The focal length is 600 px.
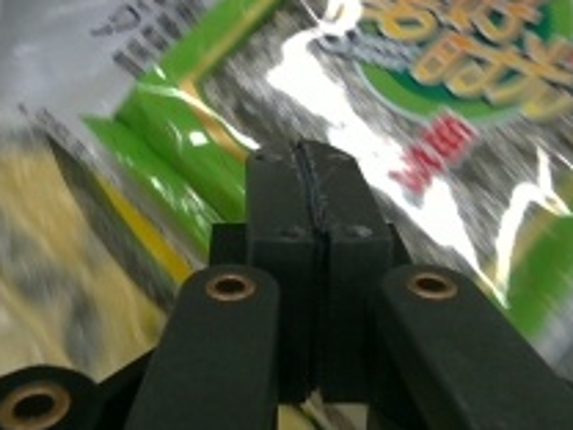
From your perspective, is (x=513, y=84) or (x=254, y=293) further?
(x=513, y=84)

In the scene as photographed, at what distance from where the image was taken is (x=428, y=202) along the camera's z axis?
0.127 metres

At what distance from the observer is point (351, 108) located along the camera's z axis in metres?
0.138

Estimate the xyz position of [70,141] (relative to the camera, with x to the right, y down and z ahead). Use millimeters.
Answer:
(-60, -20, 163)

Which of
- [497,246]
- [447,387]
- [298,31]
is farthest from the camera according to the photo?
[298,31]

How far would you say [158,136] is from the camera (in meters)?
0.147

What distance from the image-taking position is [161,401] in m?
0.055

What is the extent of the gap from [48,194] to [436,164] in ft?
0.346

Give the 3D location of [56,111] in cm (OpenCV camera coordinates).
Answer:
(-6.8, -3.0, 17.2)

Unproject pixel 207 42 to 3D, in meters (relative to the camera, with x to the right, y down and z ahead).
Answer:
(-0.020, -0.044, 0.150)

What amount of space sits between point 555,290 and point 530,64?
0.161 feet

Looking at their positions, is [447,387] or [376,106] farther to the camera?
[376,106]

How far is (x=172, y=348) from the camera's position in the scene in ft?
0.202

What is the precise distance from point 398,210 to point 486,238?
0.060 ft

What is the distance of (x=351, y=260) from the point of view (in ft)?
0.256

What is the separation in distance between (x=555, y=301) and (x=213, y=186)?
7.5 cm

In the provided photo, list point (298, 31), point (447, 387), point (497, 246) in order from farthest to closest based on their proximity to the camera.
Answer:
point (298, 31) > point (497, 246) > point (447, 387)

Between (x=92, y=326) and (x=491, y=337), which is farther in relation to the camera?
(x=92, y=326)

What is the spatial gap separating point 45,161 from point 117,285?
46mm

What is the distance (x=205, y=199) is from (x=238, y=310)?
7.5 centimetres

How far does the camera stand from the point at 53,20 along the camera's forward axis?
190 millimetres

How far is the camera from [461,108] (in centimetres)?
13.1

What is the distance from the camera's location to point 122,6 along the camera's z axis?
18.4 centimetres
